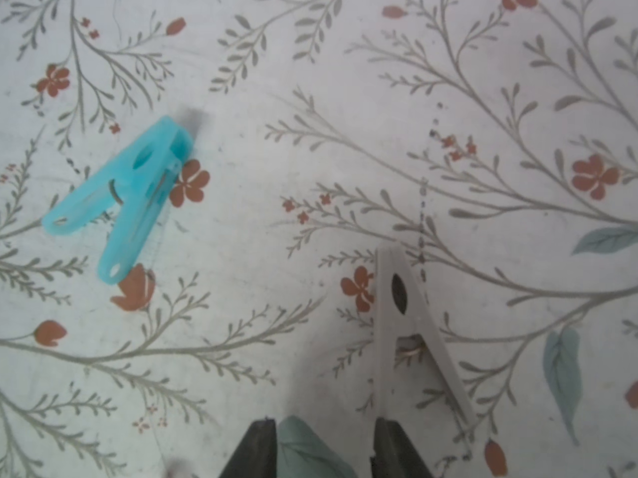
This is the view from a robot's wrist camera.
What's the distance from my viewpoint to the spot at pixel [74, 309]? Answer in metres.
Estimated at 0.12 m.
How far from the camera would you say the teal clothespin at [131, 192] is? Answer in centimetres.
Somewhere near 11 cm.
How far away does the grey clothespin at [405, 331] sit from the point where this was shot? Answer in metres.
Its depth is about 0.11 m.
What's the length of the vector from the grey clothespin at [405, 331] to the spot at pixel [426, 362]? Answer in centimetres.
Best guess: 1 cm.
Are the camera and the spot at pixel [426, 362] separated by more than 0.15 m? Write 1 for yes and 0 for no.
0
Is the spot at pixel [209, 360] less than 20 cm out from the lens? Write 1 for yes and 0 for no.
1
